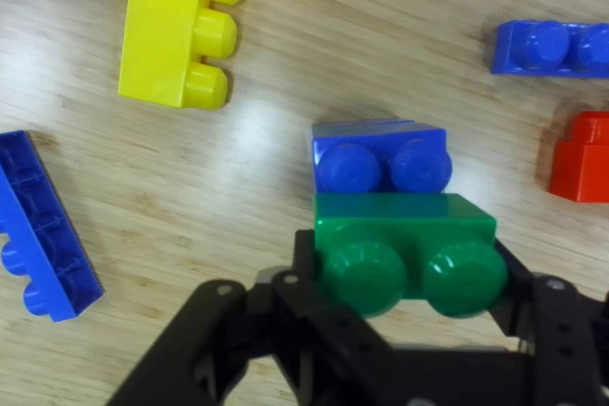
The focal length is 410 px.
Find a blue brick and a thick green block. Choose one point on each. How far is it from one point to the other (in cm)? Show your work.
Blue brick: at (383, 155), depth ≈ 18.5 cm
Thick green block: at (405, 244), depth ≈ 14.2 cm
Difference in the image plane ≈ 3.5 cm
Depth difference = 18.5 - 14.2 = 4.3 cm
Total distance = √(difference in the image plane² + depth difference²) = √(3.5² + 4.3²) = 5.5 cm
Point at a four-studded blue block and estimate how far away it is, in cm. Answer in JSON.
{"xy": [22, 212], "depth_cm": 25.8}
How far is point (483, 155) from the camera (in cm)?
29.5
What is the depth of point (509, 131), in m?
0.29
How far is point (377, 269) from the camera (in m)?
0.13
